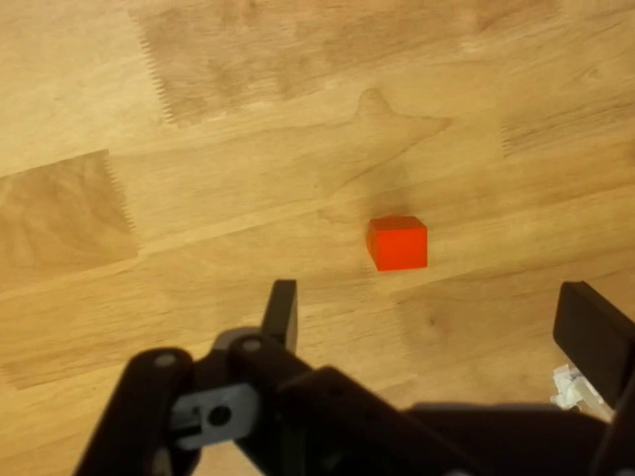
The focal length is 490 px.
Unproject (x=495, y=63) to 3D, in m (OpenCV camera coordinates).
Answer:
(0.120, -0.117, 0.323)

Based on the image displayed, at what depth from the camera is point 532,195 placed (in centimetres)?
34.8

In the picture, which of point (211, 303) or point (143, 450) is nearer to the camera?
point (143, 450)

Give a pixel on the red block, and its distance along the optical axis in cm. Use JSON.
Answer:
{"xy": [399, 246], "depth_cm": 30.9}

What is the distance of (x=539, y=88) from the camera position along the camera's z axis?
328 millimetres

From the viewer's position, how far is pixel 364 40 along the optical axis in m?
0.32

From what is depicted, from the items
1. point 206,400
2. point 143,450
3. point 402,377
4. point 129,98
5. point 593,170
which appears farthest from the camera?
point 402,377

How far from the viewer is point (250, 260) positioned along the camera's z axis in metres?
0.35

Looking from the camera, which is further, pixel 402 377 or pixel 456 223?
pixel 402 377

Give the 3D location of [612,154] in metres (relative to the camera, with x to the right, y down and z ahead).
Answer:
(0.212, -0.060, 0.342)

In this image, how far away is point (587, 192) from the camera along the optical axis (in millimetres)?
349

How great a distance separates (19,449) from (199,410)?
36.8cm

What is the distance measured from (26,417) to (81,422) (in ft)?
0.13

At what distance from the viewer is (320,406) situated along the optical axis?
0.285 feet

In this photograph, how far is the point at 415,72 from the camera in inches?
12.73

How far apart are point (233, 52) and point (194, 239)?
130 millimetres

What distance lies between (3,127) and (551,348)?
0.43 m

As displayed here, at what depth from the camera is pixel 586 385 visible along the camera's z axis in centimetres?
38.7
